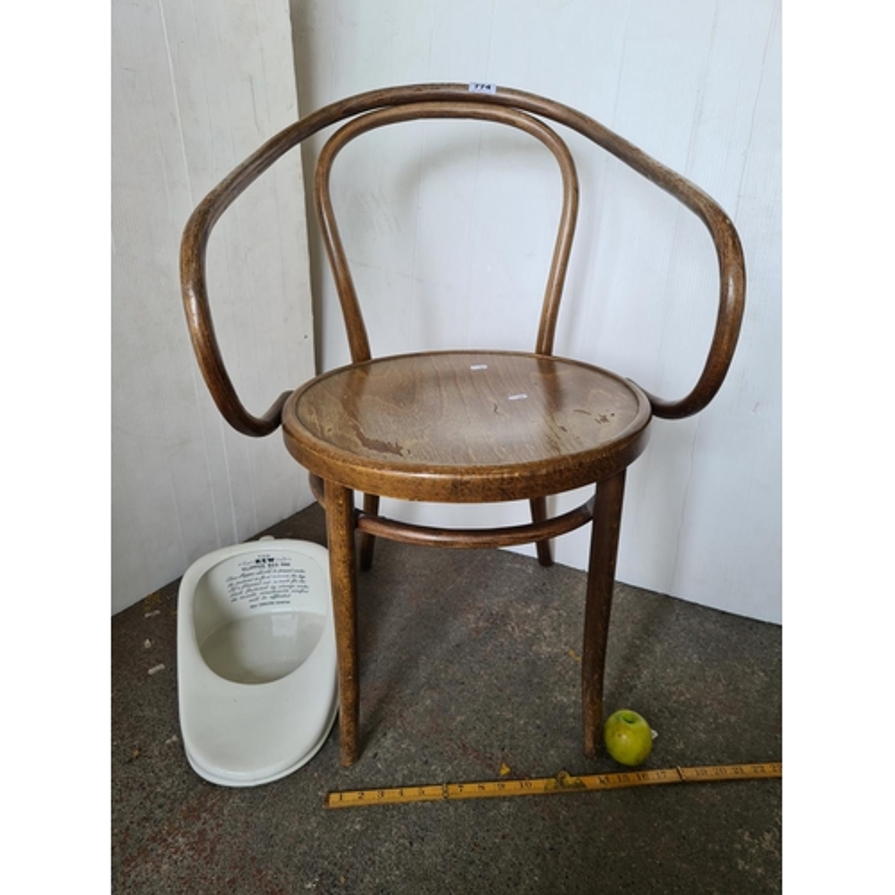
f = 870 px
Give your best guess for how wide the chair leg at (x=600, y=605) is. Use m.
Answer: About 0.030 m
Planning a pinch grasp: is the green apple at (x=629, y=738) narrower than the 0.1 m finger gap? Return a boolean.
Answer: True
In three-dimensional space, how far apart are the chair leg at (x=600, y=605) and the yellow measuring tape at (x=550, y=786) in m?
Answer: About 0.238 m
Is the breadth of the yellow measuring tape at (x=550, y=786) smaller than 0.04 m? Return a boolean.
Answer: True
camera to the round wooden seat at (x=466, y=426) distance pls
Use m.
Answer: About 0.974 m
Okay, and how long is the round wooden seat at (x=466, y=426) in m?
Answer: About 0.406 m
